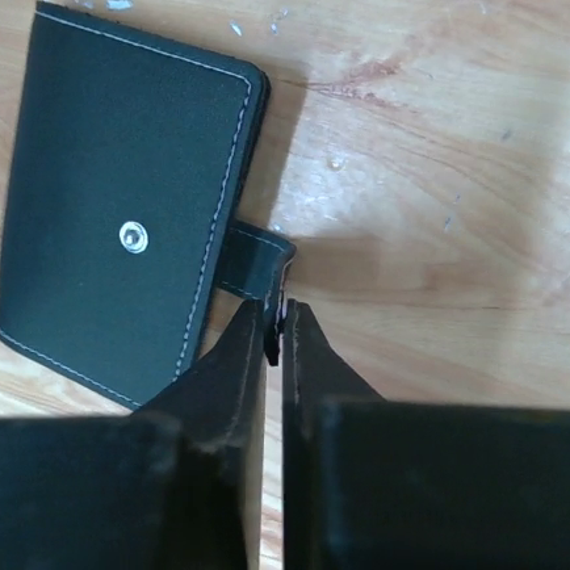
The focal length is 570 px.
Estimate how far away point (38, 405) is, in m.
0.21
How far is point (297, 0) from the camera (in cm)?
14.1
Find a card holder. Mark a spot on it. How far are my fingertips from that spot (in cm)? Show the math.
Where the fingertips would meet: at (248, 320), depth ~ 14.9 cm
Card holder: at (143, 107), depth ~ 14.5 cm
Forward = object depth - fingertip depth = 14.5 - 14.9 = -0.4 cm
Right of the fingertips ~ -2.7 cm
Down from the fingertips ~ -5.5 cm
Straight-line distance = sqrt(forward**2 + right**2 + down**2) = sqrt((-0.4)**2 + (-2.7)**2 + (-5.5)**2) = 6.1 cm
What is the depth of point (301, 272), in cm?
15.7
